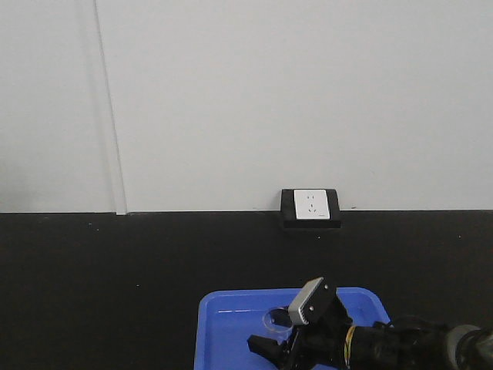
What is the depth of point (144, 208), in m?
1.041
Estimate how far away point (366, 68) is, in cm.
90.2
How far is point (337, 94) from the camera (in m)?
0.922
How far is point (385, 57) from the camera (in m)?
0.892
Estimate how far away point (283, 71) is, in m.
0.895
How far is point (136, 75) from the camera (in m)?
0.900
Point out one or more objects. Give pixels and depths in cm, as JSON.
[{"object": "black socket mounting box", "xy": [301, 209], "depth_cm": 96.9}]
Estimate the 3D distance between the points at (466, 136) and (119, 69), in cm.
87.8
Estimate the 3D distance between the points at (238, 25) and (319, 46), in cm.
19.3
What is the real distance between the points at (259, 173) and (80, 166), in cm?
47.5
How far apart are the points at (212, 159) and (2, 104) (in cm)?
52.1
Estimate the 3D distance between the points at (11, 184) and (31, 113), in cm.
21.3
